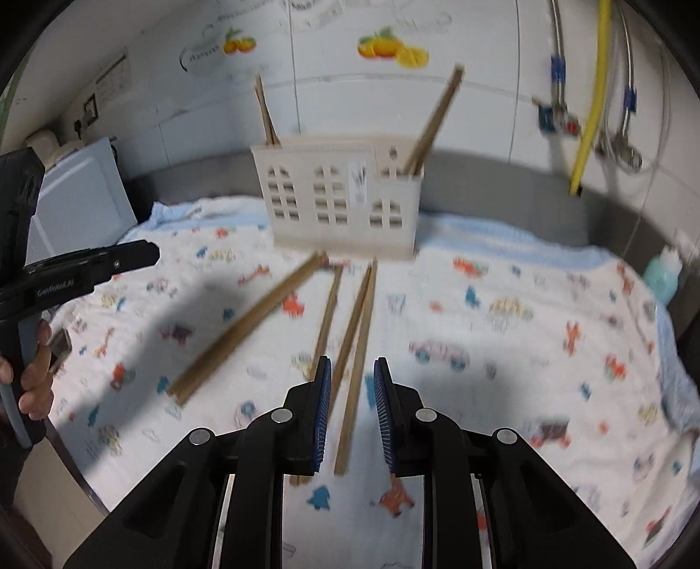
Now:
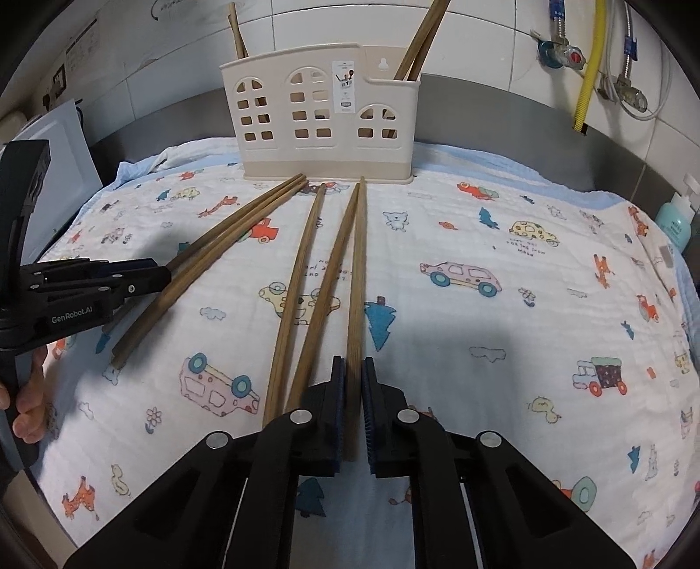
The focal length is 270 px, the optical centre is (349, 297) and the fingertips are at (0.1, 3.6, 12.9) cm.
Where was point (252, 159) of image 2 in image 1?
[281, 232]
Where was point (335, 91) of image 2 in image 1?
[351, 186]
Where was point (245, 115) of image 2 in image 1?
[274, 195]
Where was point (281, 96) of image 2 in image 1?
[306, 185]
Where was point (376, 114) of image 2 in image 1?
[384, 206]
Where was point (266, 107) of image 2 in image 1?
[293, 192]
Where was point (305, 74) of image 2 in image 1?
[326, 168]
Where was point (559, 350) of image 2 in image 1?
[508, 412]
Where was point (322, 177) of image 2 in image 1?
[340, 252]
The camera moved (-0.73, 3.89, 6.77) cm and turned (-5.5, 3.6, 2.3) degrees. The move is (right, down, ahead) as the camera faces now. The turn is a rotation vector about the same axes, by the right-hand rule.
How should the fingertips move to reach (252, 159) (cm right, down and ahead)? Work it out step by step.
Same point in image 1: (281, 232)
Lens distortion: too large to triangulate
Depth ≈ 25.6 cm
Right of the camera ≈ -10.7 cm
Down from the camera ≈ -15.3 cm
Offset = (right, down, depth) − fingertips = (-10.7, -15.3, 25.6) − (0.1, 3.6, 12.9) = (-10.8, -18.9, 12.7) cm
Would closing now pinch that exact spot? no
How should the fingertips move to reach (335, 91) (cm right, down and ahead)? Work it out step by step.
Same point in image 1: (351, 186)
Lens distortion: too large to triangulate
Depth ≈ 18.4 cm
Right of the camera ≈ -1.2 cm
Down from the camera ≈ -17.9 cm
Offset = (right, down, depth) − fingertips = (-1.2, -17.9, 18.4) − (0.1, 3.6, 12.9) = (-1.3, -21.5, 5.5) cm
Would closing now pinch that exact spot? no
